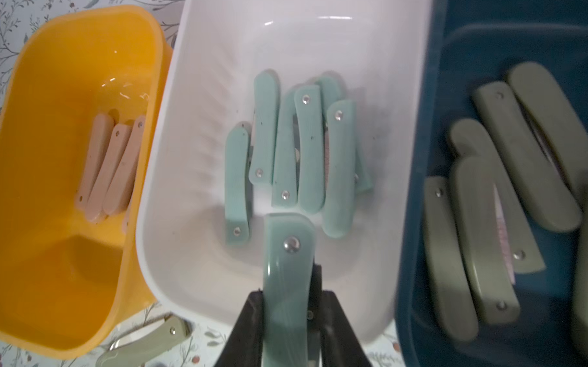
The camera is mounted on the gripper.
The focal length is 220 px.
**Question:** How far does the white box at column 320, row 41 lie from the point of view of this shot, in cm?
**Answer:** 19.8 cm.

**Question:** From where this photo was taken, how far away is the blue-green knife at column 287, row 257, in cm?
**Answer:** 8.4 cm.

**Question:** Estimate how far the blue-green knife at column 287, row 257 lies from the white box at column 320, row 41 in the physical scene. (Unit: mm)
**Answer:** 188 mm.

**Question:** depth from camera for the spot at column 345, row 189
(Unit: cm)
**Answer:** 16.7 cm.

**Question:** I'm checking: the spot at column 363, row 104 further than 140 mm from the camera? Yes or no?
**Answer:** Yes.

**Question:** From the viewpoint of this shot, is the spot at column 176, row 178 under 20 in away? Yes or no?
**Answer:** Yes.

